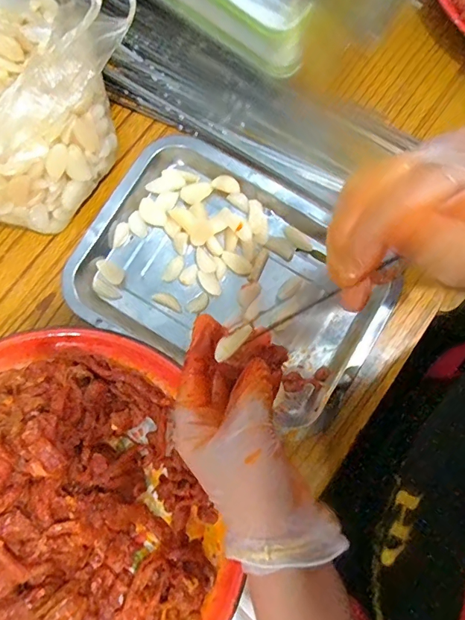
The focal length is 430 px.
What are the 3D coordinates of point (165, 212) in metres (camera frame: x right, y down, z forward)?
(-0.059, -0.086, 0.375)

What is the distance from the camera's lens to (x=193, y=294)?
1.223ft

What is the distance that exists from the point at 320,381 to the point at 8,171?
11.86 inches

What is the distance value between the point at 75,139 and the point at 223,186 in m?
0.13

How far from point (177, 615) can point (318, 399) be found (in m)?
0.19

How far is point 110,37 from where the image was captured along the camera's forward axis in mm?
304

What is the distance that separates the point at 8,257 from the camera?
0.39m

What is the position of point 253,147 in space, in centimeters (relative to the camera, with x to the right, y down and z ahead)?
(2.0, -15.3, 40.0)

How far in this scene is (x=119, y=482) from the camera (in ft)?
1.08

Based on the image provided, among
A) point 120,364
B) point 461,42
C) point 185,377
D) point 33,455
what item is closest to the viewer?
point 185,377

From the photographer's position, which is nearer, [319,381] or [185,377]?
[185,377]

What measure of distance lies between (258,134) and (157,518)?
0.35 m

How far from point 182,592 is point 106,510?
8.2cm

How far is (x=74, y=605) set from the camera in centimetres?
30.5

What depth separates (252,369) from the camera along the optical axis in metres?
0.27

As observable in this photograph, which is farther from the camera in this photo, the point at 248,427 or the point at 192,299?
the point at 192,299

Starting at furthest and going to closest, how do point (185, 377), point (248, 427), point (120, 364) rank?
point (120, 364)
point (185, 377)
point (248, 427)

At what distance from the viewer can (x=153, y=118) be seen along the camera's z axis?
0.41 metres

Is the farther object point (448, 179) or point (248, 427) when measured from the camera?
point (248, 427)

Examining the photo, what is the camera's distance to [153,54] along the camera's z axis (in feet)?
1.37

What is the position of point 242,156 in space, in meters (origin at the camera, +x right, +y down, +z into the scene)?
(0.009, -0.145, 0.400)

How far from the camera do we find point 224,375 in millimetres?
292

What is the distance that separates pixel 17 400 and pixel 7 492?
0.212 feet
